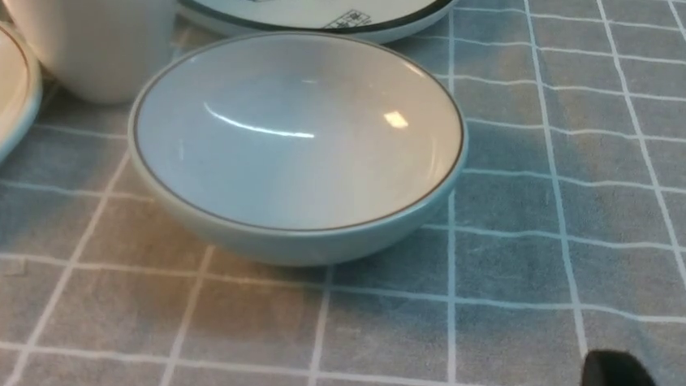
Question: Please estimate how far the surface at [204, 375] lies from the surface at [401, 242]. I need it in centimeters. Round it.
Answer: 9 centimeters

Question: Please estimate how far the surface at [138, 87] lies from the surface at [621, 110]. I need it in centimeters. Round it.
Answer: 24 centimeters

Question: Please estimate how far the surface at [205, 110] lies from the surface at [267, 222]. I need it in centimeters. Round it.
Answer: 6 centimeters

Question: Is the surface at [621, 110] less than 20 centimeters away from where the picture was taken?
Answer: No

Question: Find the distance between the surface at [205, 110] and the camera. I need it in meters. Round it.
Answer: 0.32 meters

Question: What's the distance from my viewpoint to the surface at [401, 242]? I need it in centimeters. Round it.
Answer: 30 centimeters

